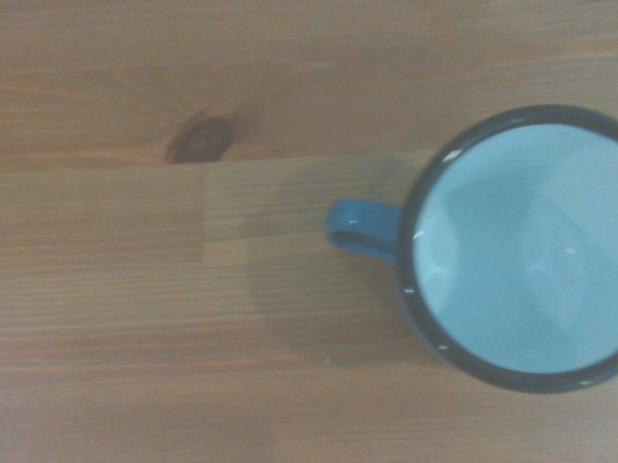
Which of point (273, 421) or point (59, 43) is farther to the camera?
point (59, 43)

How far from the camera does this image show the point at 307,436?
10.91 inches

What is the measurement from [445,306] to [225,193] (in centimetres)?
10.7

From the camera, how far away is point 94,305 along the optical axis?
29.0 centimetres

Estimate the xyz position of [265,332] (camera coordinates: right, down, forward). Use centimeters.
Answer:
(-1.9, 4.4, 28.5)

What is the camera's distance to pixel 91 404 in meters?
0.284

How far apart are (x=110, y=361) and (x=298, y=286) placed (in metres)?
0.087

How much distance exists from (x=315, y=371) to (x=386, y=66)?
13.9cm

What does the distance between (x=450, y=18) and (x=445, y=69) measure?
2.4 centimetres

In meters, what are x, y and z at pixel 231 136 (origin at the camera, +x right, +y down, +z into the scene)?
(-0.035, -0.043, 0.299)

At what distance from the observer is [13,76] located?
30.9 centimetres

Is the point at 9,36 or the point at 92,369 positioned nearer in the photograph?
the point at 92,369

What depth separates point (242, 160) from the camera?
0.974 feet

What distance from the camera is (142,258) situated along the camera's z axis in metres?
0.293

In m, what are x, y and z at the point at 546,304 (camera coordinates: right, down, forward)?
(0.097, 0.030, 0.273)

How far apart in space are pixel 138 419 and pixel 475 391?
0.142 m

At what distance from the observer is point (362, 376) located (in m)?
0.280

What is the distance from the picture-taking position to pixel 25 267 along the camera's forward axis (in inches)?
11.59

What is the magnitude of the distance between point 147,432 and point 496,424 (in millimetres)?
146

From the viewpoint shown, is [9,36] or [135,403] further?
[9,36]

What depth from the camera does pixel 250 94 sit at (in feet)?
0.989
